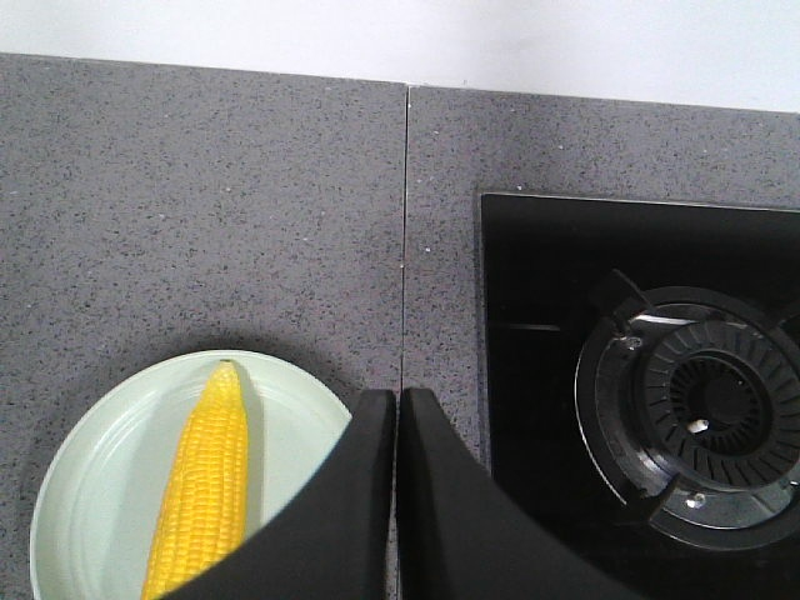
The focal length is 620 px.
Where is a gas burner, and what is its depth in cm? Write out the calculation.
Location: (688, 381)
Opposite edges: (687, 288), (687, 543)
Apparent size = 543 - 288 = 255 px
Actual size ≈ 17.3 cm
Depth = focal length × actual size / apparent size = 620 × 17.3 / 255 = 42.1 cm
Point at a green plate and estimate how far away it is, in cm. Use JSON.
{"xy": [98, 503], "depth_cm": 36.6}
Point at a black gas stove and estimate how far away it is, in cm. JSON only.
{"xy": [643, 319], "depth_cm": 43.5}
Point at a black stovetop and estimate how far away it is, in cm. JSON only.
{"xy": [551, 246], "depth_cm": 47.2}
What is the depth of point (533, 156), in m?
0.505
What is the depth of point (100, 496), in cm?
36.7
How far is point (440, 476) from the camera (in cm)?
8.4
